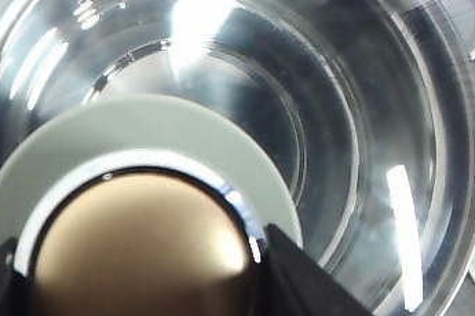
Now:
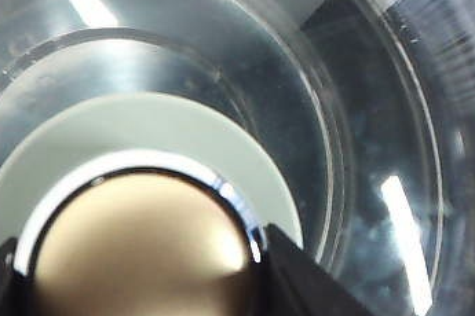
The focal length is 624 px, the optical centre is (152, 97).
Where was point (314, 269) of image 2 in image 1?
on the gripper
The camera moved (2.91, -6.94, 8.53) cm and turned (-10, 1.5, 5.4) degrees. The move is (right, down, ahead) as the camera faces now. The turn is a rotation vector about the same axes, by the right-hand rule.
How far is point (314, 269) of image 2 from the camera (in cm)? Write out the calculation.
In image 1: it moves with the camera, so can't triangulate
Depth ≈ 10.1 cm
